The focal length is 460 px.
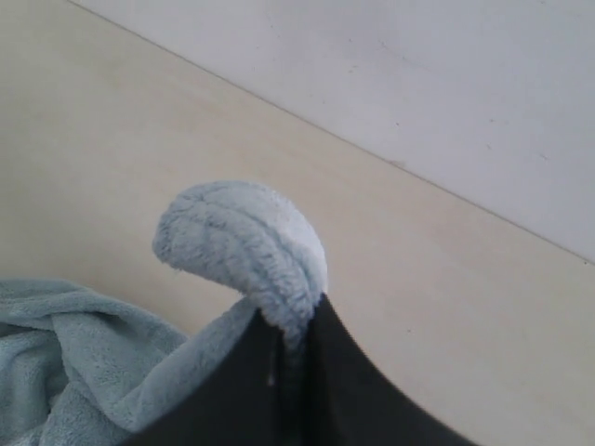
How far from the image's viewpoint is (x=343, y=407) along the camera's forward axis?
0.226 ft

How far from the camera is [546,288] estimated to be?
0.461 meters

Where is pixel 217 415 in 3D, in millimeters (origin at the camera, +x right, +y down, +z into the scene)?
(-11, 30, 66)

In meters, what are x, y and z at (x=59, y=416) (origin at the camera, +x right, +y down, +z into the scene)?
(-0.180, 0.162, 0.352)

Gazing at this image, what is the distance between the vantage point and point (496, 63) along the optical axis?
0.377m

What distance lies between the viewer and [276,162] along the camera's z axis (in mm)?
564

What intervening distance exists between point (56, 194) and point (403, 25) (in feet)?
1.406

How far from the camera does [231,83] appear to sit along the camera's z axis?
2.113 ft

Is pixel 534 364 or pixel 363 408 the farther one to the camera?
pixel 534 364

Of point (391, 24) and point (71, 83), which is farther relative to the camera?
point (71, 83)

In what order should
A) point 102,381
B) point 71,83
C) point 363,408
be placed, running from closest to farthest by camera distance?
point 363,408, point 102,381, point 71,83

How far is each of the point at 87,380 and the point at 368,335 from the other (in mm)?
244

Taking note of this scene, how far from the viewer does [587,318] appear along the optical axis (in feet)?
1.452

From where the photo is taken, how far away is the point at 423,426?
64 millimetres

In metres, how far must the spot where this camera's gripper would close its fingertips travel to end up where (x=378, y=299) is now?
0.355

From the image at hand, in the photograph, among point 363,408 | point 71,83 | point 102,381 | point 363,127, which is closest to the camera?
point 363,408

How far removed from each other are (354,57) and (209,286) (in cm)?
27.7

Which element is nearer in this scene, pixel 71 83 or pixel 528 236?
pixel 528 236

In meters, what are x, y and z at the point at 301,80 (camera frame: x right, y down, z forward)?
(0.007, -0.147, 0.545)

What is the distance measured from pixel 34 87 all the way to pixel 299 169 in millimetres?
404

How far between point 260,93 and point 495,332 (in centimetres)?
40.1

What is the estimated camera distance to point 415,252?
0.488m

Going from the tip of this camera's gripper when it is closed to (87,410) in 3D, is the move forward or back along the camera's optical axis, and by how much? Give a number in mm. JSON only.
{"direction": "forward", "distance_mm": 233}

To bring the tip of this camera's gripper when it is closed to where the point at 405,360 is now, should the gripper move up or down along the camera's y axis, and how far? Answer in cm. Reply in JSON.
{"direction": "down", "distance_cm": 11.3}

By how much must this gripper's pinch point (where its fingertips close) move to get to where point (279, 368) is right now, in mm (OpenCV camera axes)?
(-3, 0, -32)

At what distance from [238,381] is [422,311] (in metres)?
0.405

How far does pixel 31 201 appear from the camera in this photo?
0.541 metres
